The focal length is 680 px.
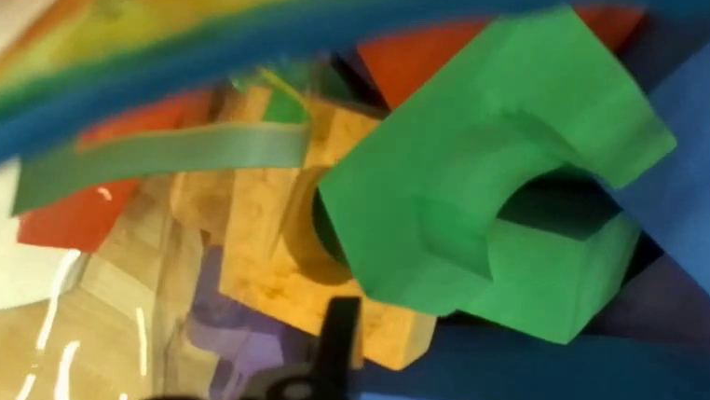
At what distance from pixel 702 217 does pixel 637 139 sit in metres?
0.05

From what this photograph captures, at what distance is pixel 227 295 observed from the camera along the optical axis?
240 millimetres

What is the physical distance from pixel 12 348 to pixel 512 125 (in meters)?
0.39

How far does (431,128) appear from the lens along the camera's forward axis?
0.514 feet

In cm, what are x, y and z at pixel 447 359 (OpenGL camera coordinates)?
(3.2, -5.6, -23.4)

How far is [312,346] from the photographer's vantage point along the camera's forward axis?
24.8cm

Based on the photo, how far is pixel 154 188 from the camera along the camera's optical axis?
37.1 cm

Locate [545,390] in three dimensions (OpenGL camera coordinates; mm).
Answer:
(63, -63, -217)

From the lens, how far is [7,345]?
1.426ft

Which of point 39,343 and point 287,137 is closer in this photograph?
point 287,137

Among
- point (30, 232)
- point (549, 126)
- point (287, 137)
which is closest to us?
point (549, 126)

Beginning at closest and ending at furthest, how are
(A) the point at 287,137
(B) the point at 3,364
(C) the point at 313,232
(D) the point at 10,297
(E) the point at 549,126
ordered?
(E) the point at 549,126
(A) the point at 287,137
(C) the point at 313,232
(D) the point at 10,297
(B) the point at 3,364

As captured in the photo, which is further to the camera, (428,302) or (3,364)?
(3,364)

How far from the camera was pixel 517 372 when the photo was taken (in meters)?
0.23

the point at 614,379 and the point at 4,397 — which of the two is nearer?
the point at 614,379

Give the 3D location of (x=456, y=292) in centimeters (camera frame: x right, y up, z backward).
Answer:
(2.6, -2.4, -17.2)

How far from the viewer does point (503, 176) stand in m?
0.17

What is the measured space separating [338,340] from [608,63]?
8.1 centimetres

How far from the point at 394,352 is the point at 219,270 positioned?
7.1 cm

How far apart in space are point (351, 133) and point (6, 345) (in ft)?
1.08

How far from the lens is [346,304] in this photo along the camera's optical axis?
0.15 metres

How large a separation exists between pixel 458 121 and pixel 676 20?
77 mm

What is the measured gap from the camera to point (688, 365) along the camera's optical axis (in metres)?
0.21
